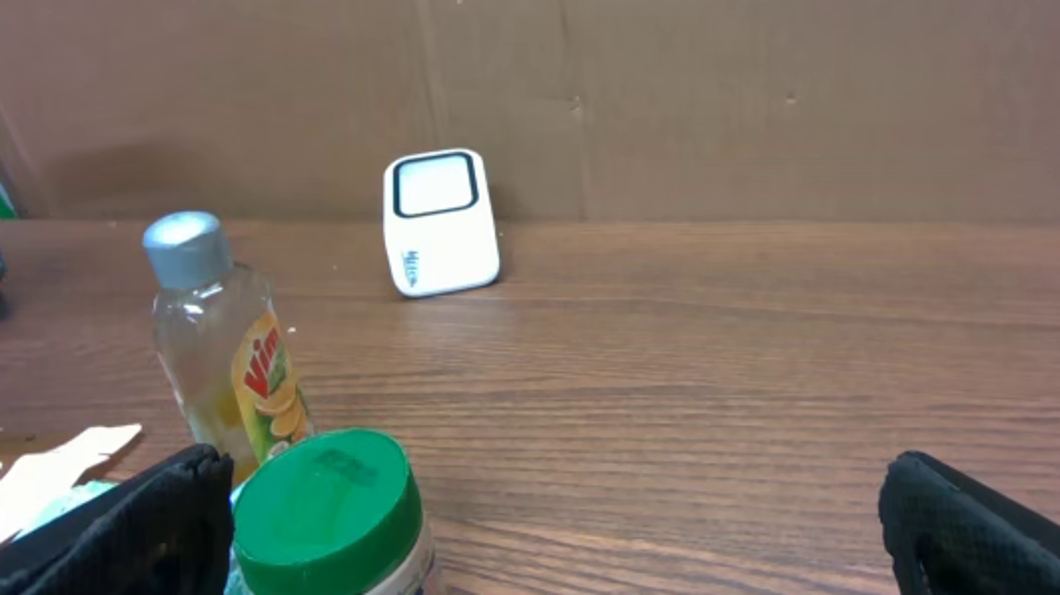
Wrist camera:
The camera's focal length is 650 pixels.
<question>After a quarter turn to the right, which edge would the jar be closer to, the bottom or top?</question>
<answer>top</answer>
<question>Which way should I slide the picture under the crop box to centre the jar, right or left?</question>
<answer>right</answer>
